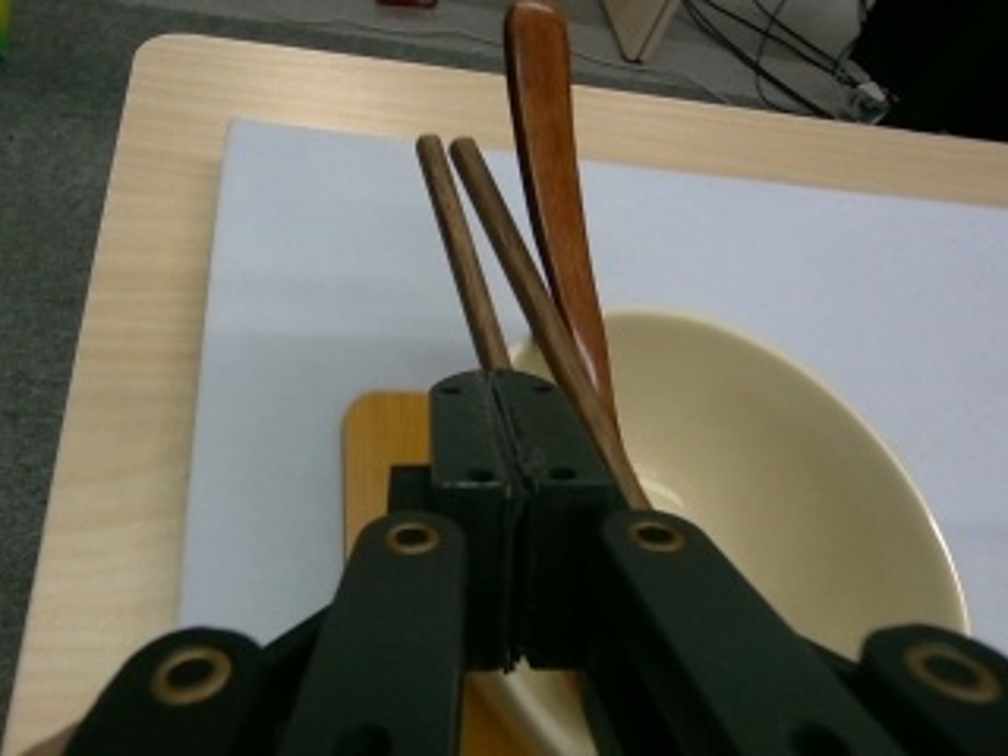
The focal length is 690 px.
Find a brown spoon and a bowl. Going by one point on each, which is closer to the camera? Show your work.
Brown spoon: pixel (562, 203), depth ≈ 16.5 cm
Bowl: pixel (760, 461), depth ≈ 19.4 cm
Depths: 16.5 < 19.4
Closer to the camera: brown spoon
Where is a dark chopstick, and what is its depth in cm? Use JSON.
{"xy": [552, 338], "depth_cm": 15.9}
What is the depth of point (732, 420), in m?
0.194
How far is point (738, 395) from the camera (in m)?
0.190
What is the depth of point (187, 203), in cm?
28.2
